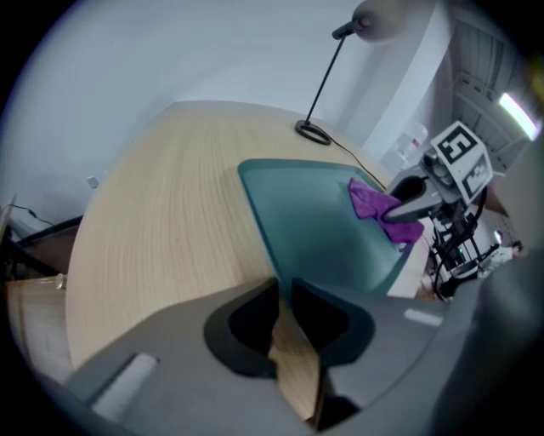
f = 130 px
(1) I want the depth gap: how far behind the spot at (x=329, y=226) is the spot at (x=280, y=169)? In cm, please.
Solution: 4.8cm
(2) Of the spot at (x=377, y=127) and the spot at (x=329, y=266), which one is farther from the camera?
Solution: the spot at (x=377, y=127)
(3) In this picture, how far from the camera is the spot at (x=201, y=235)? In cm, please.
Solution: 10.6cm
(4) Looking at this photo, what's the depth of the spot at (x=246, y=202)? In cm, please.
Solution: 14.5cm
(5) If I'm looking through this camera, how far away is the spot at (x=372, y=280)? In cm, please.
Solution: 13.6cm
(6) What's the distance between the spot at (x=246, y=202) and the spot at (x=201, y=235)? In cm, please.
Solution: 6.2cm
